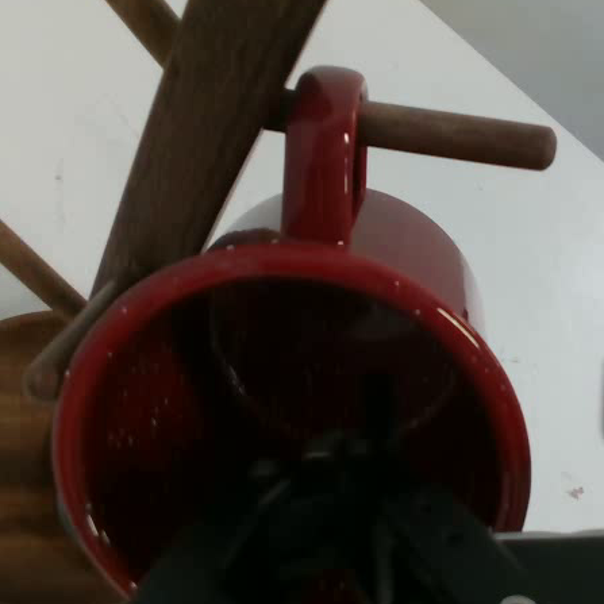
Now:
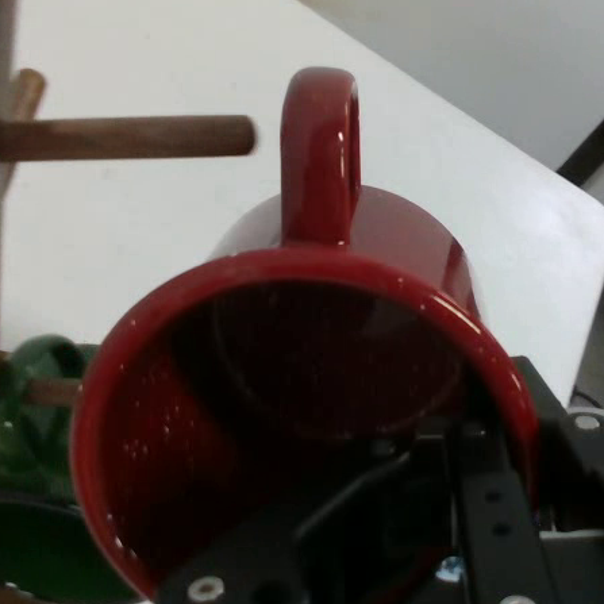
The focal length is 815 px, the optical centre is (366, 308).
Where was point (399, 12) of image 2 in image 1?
[505, 33]
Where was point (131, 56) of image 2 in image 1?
hidden
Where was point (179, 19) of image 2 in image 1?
hidden
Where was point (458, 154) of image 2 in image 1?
[566, 180]
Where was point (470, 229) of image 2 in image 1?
[572, 256]
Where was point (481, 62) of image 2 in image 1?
[579, 93]
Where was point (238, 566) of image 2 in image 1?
on the gripper
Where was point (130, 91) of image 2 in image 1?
hidden
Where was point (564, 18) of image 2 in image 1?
out of view
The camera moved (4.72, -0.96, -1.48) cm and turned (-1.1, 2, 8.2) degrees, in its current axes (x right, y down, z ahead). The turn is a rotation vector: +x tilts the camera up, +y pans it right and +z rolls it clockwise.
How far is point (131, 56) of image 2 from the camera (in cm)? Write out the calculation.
Match in image 1: hidden, so can't triangulate
Depth: about 62.2 cm
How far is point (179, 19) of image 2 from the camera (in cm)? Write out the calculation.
Match in image 1: hidden, so can't triangulate
Depth: about 66.3 cm
